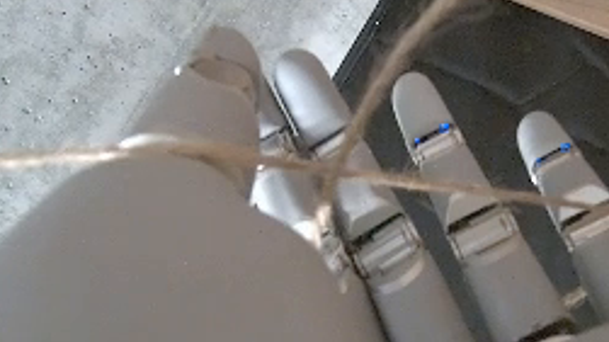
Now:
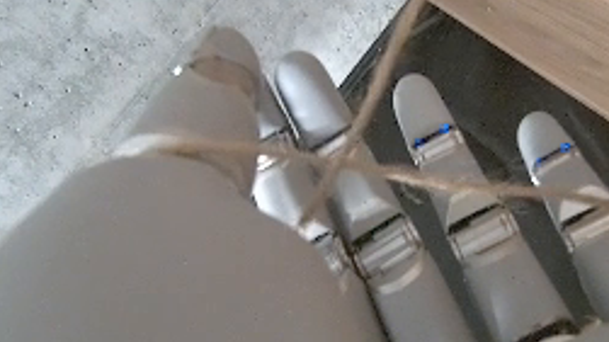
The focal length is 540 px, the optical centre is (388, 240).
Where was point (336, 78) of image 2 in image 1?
[333, 67]
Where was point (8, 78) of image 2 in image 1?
[16, 95]
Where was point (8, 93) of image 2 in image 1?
[18, 110]
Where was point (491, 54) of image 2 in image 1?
[489, 3]
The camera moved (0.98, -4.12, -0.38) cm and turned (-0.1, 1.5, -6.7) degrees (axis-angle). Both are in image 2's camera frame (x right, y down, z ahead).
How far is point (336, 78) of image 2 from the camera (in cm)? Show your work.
Same point in image 1: (333, 67)
Lens distortion: small, but non-square pixels can throw off triangulation
Depth by eye ≈ 93.6 cm
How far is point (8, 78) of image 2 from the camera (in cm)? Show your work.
Same point in image 1: (16, 95)
Lens distortion: small, but non-square pixels can throw off triangulation
Depth by eye ≈ 71.6 cm
